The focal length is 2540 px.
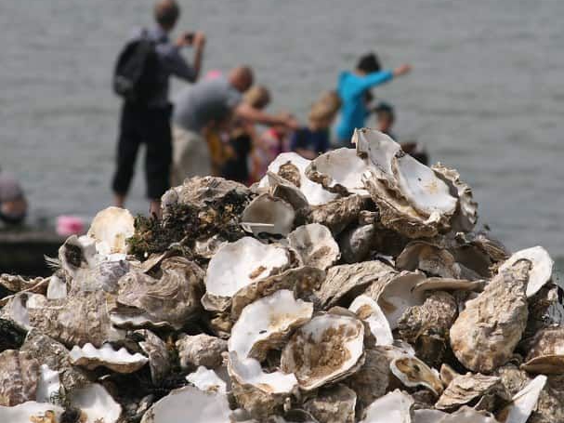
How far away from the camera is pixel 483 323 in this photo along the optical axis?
25.9ft

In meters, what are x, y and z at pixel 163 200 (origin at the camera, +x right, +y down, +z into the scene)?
(-0.41, -0.04, 8.84)

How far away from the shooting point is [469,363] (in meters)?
7.92

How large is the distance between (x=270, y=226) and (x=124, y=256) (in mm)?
512

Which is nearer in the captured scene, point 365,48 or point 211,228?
point 211,228

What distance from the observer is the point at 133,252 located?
28.7ft

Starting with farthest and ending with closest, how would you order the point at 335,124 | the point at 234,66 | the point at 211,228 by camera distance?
1. the point at 234,66
2. the point at 335,124
3. the point at 211,228

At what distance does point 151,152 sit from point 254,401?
17.0m

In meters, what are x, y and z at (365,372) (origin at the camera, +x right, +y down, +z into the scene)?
(0.25, 0.49, 7.69)

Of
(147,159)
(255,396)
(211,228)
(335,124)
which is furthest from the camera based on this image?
(335,124)

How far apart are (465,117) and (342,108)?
2315cm

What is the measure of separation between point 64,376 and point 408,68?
21206 millimetres

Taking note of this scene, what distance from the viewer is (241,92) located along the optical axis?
2682cm

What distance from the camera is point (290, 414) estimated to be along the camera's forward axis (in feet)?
24.1

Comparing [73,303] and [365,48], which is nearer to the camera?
[73,303]

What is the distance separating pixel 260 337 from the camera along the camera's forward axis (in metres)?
7.69

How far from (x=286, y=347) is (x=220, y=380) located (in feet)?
0.75

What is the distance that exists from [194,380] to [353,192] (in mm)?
1534

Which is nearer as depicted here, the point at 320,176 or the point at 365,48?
the point at 320,176

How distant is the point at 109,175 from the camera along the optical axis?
42.1 meters

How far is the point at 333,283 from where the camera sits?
8.31 m

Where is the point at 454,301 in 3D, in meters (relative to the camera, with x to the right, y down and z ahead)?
(0.57, 0.30, 8.36)

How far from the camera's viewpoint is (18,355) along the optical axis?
7.76 meters
